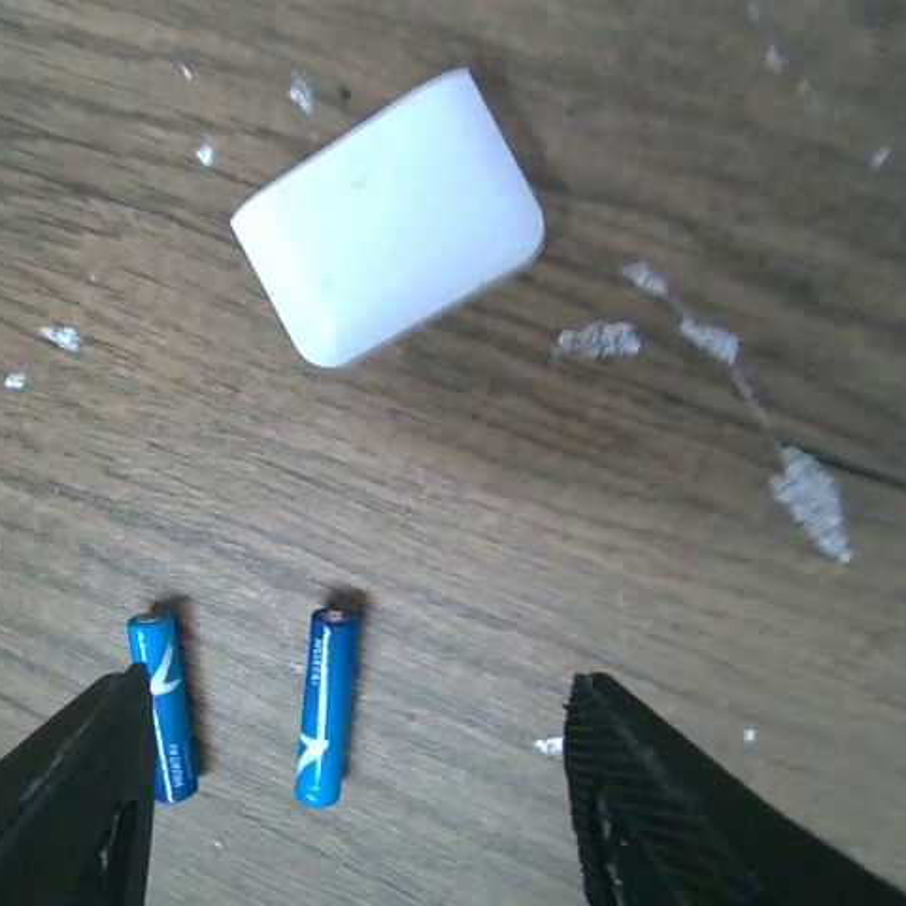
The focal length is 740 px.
Wider than 0.59 in? I mean the white cover at (x=387, y=218).
Yep.
real length of the white cover at (x=387, y=218)? Answer in a sentence.
From one end to the other, the white cover at (x=387, y=218) is roughly 2 in.
Please tell me the depth of the white cover at (x=387, y=218) as seen from the camera. Answer in a sentence.
The distance from the camera to the white cover at (x=387, y=218) is 5 in.
Depth estimate for the inner battery at (x=323, y=708), please. Answer in a sentence.
The picture puts the inner battery at (x=323, y=708) at a depth of 6 in.
